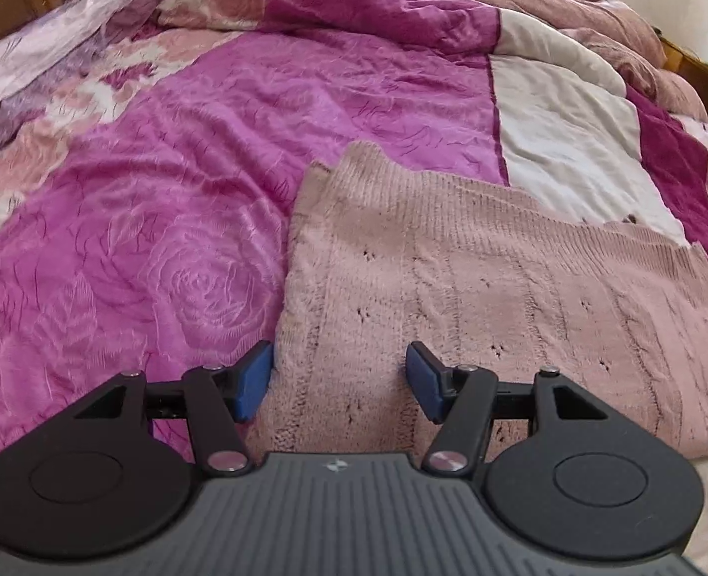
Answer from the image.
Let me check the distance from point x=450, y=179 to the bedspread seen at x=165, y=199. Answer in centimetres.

21.7 centimeters

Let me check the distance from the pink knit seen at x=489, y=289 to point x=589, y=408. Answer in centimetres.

14.9 centimeters

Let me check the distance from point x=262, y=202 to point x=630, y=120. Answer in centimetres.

60.5 centimeters

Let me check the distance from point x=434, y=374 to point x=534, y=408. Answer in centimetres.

3.7 centimeters

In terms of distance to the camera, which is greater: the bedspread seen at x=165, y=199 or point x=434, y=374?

the bedspread seen at x=165, y=199

